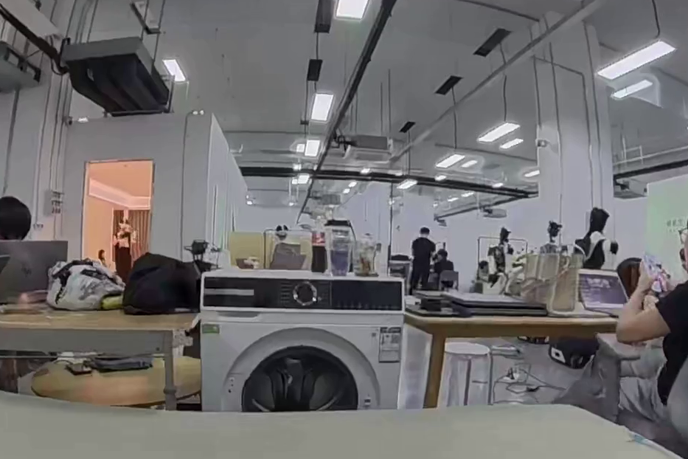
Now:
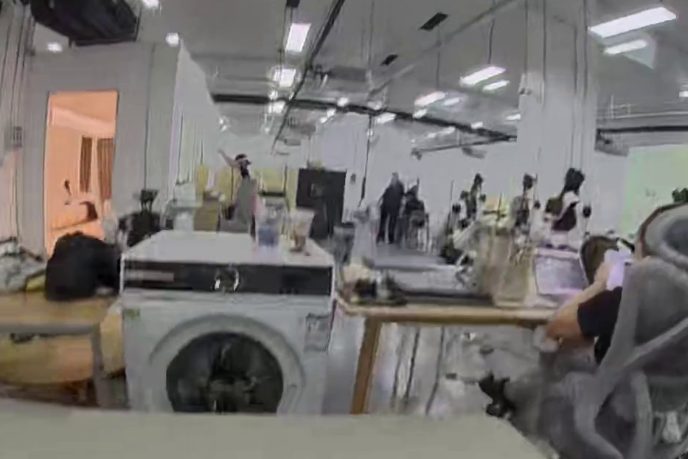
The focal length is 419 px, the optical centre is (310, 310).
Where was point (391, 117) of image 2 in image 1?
[413, 183]
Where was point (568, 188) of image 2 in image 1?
[593, 228]
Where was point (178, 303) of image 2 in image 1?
[257, 318]
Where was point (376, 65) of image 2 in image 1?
[395, 132]
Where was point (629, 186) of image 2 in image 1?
[651, 219]
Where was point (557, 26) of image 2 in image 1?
[565, 75]
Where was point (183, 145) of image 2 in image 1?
[216, 215]
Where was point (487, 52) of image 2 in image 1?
[502, 110]
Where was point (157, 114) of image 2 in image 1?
[192, 183]
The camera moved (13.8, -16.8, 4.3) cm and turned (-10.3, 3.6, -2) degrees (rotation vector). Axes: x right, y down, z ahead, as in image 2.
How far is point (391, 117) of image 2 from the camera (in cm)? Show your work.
In image 1: (413, 183)
Lens distortion: too large to triangulate
Depth by eye ~ 733.4 cm
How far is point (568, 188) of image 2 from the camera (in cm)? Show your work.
In image 1: (593, 228)
Lens distortion: too large to triangulate
Depth by eye ~ 336.2 cm
